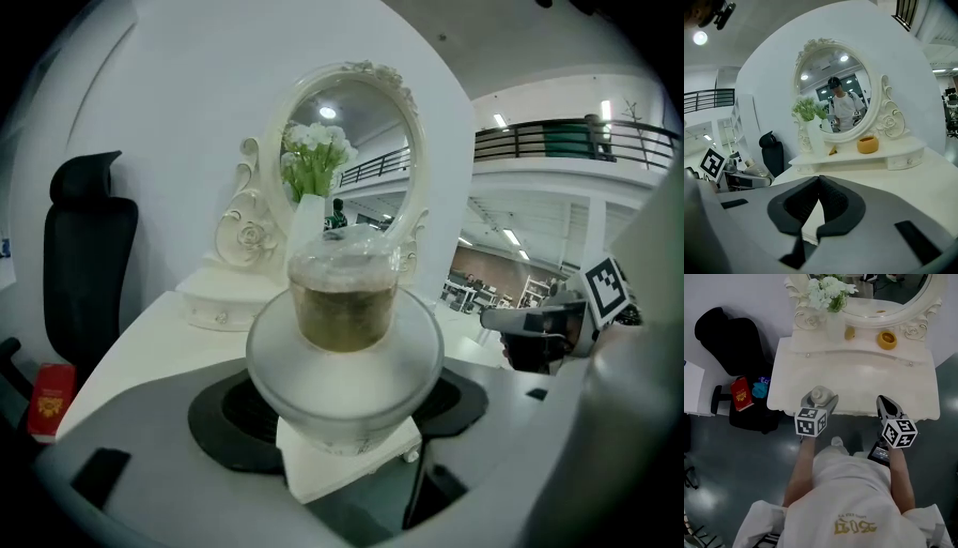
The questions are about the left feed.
The surface at (465,259) appears at a camera distance of 181.1 inches.
By my estimate, the surface at (479,213) is 118.9 inches from the camera.
In this photo, of the surface at (434,262) and the surface at (194,273), the more distant one is the surface at (434,262).
Of the surface at (418,160) and the surface at (269,198), the shallower in depth is the surface at (269,198).
